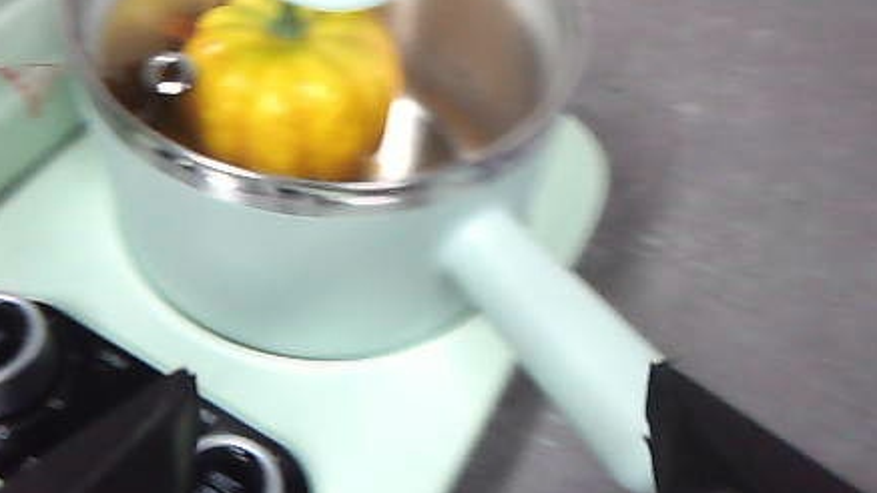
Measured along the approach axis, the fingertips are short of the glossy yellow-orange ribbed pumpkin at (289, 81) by 20.0 cm.
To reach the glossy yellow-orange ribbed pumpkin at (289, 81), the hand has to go left.
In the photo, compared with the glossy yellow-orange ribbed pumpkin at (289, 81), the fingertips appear lower.
